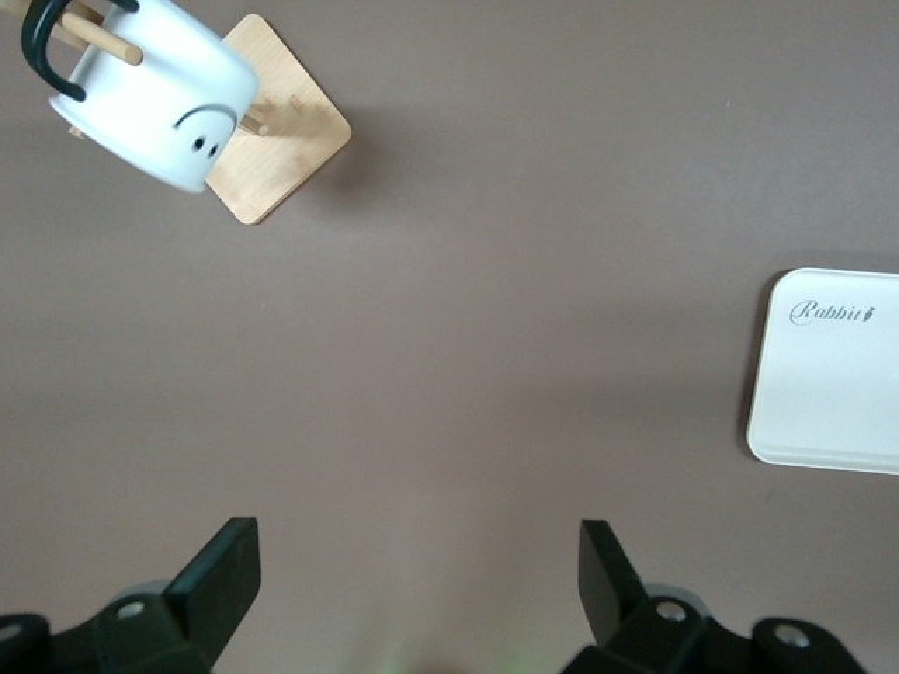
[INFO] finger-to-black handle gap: 324mm
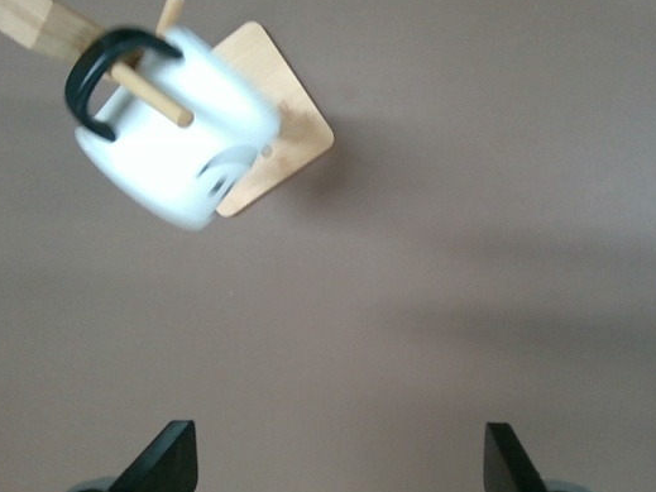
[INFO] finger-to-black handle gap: 230mm
